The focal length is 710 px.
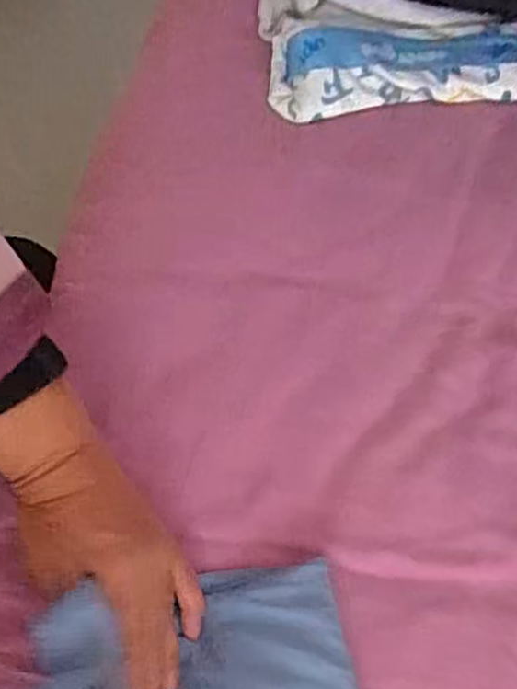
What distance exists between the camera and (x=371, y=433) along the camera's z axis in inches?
18.94

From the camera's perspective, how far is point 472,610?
430 millimetres

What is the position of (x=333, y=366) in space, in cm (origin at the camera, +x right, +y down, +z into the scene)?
(5.0, 1.9, 50.1)

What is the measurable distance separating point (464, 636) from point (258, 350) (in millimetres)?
225

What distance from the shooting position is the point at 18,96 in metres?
1.536

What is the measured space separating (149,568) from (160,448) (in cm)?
9.9

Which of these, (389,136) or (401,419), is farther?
(389,136)

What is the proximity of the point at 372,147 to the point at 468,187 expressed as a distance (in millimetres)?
77

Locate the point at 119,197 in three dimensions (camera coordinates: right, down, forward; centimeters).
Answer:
(-10.8, -10.6, 57.7)

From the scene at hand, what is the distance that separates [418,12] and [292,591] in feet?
1.486

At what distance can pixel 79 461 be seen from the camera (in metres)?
0.364

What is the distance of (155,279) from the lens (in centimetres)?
51.2

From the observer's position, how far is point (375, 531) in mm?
448

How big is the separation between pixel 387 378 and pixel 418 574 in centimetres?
13.6

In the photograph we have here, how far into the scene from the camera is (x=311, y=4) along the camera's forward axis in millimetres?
610

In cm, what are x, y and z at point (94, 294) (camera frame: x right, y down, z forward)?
(-11.4, -3.1, 50.3)

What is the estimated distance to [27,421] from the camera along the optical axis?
360 mm

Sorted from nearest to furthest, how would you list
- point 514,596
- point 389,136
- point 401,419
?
point 514,596 < point 401,419 < point 389,136

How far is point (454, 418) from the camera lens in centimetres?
49.9

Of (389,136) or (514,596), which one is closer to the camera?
(514,596)

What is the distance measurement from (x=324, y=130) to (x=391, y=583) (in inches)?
13.67

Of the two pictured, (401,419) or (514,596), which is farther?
(401,419)

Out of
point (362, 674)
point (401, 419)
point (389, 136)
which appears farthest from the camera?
point (389, 136)
